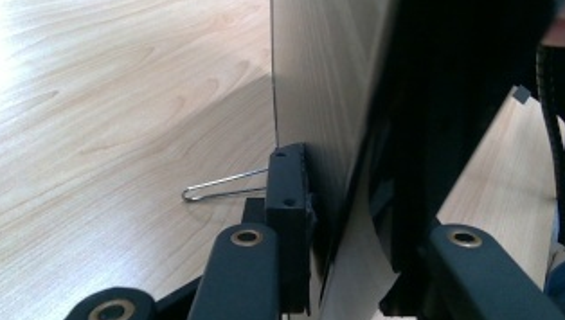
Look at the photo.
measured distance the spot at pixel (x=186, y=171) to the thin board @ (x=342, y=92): 0.244 meters
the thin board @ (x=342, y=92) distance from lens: 0.067 meters
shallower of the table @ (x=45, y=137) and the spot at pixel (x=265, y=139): the table @ (x=45, y=137)
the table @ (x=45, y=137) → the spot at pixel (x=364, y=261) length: 0.275 meters
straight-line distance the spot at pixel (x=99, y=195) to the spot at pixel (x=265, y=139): 0.140 meters
